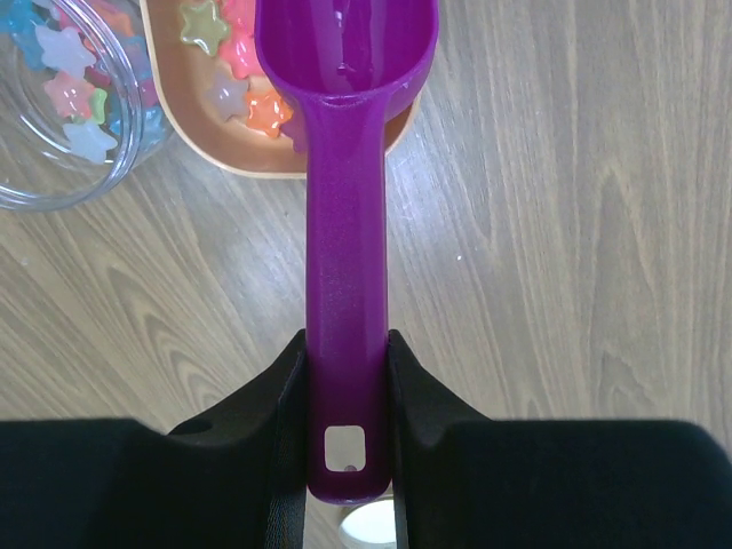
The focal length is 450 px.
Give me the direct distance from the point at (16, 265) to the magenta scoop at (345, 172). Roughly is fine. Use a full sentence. Measured in 3D, the distance from the point at (16, 265) to the magenta scoop at (345, 172) is 23 centimetres.
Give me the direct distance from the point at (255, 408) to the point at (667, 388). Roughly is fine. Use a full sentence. Measured in 3D, the distance from the point at (255, 408) to the point at (667, 388) is 37 centimetres.
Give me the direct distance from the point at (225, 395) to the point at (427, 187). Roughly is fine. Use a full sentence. Measured in 3D, the distance from the point at (225, 395) to the point at (427, 187) is 20 centimetres.
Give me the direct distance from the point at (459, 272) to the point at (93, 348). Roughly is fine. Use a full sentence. Measured in 3D, the distance from the point at (459, 272) to the point at (93, 348) is 23 centimetres.
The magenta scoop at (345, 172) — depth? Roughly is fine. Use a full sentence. The estimated depth of the magenta scoop at (345, 172) from the camera is 13 centimetres.
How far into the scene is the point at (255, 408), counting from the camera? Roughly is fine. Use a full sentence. The camera is separated from the point at (255, 408) by 8 centimetres.
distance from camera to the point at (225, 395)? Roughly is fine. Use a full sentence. The estimated depth of the point at (225, 395) from the camera is 31 centimetres.
